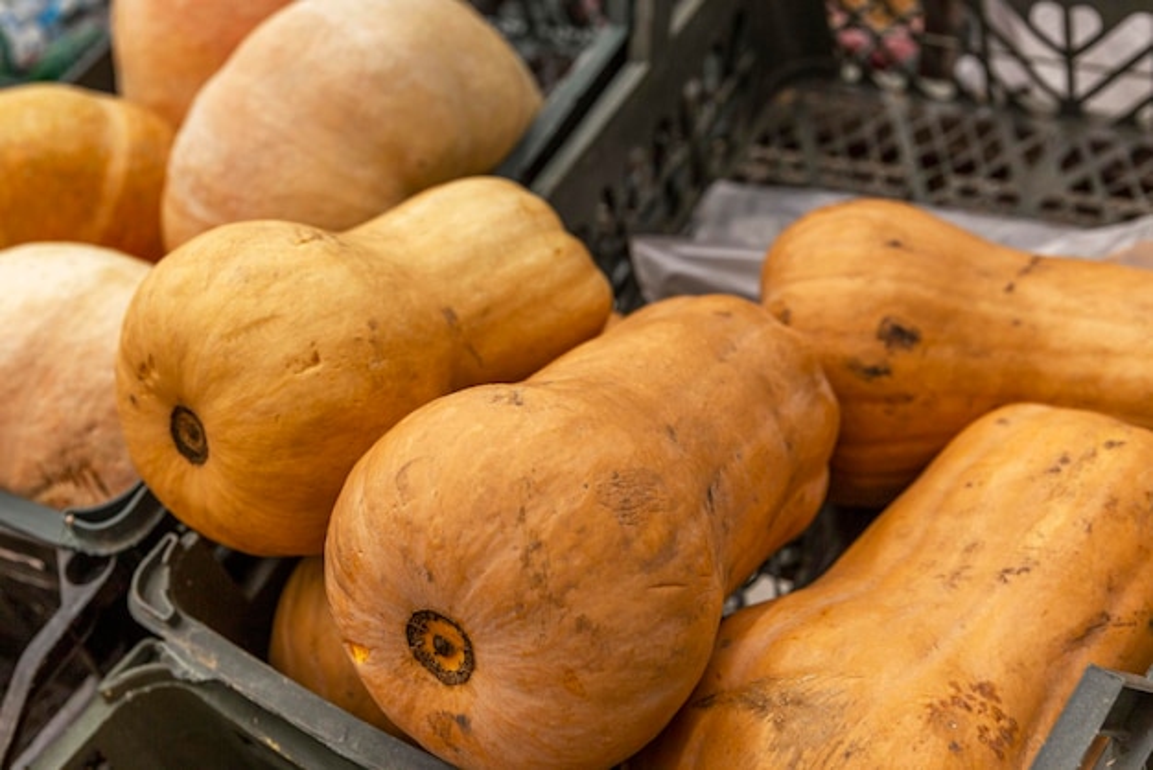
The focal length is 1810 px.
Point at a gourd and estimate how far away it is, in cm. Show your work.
Position in the image: (334, 347)
Edge pixels: (131, 446), (570, 236)
Size in the image = √((570 - 131)² + (446 - 236)²) = 487 px
Actual size ≈ 21.0 cm
Distance from the camera = focal length · actual size / size in the image = 1810 · 21.0 / 487 = 78.0 cm
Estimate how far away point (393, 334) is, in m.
0.778
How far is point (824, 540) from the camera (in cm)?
99.5
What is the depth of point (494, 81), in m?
1.033
